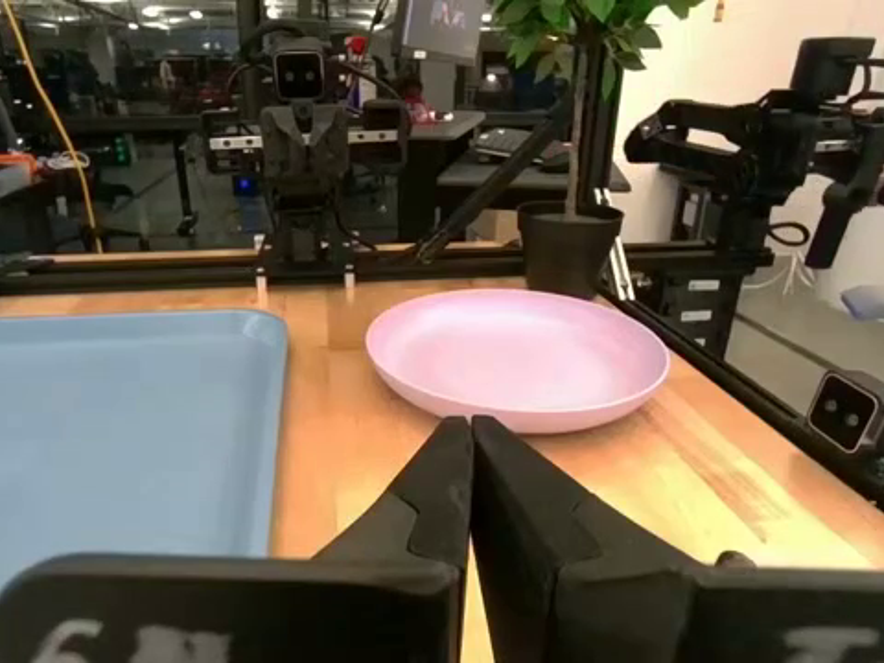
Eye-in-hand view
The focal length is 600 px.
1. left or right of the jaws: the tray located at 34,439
left
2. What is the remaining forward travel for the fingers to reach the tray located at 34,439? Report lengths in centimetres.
26.6 centimetres
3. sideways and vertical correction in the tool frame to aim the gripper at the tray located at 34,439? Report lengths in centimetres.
27.4 centimetres to the left; 15.3 centimetres down
